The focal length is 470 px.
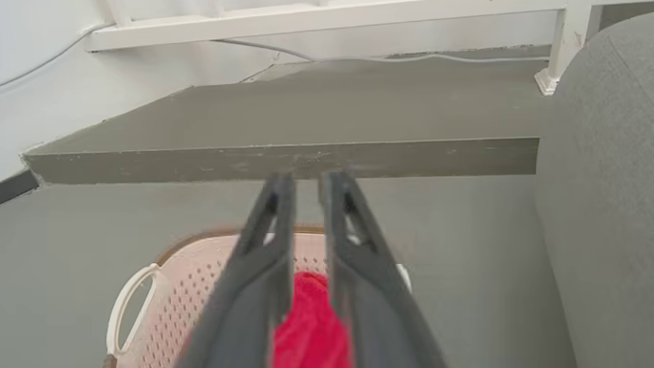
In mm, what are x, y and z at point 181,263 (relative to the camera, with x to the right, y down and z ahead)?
(-172, 94, 553)

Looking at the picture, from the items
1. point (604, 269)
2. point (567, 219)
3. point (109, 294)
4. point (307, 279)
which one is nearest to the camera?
point (604, 269)

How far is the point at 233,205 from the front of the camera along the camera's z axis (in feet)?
2.659

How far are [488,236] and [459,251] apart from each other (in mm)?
49

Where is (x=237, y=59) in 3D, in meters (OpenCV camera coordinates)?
(-0.207, -0.291, 1.070)

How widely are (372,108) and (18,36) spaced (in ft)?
2.142

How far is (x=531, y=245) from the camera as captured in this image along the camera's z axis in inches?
26.02

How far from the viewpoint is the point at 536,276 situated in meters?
0.620

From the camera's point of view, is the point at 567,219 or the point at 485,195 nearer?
the point at 567,219

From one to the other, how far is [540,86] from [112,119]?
837 millimetres

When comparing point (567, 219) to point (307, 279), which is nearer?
point (567, 219)

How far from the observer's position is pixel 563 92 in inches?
19.19

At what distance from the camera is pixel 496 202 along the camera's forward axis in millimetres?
733

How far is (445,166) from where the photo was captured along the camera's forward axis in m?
0.783

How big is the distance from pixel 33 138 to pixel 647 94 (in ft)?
3.202

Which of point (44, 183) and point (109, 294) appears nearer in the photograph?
point (109, 294)

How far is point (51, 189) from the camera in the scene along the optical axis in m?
0.918

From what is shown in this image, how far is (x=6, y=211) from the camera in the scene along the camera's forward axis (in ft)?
2.880

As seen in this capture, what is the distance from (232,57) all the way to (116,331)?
0.747m

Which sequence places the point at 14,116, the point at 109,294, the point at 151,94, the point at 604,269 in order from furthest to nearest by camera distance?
1. the point at 151,94
2. the point at 14,116
3. the point at 109,294
4. the point at 604,269

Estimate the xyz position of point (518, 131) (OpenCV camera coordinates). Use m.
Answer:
(0.299, -0.083, 0.746)

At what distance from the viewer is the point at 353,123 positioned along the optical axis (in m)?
0.826

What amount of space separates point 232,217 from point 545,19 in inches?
28.71
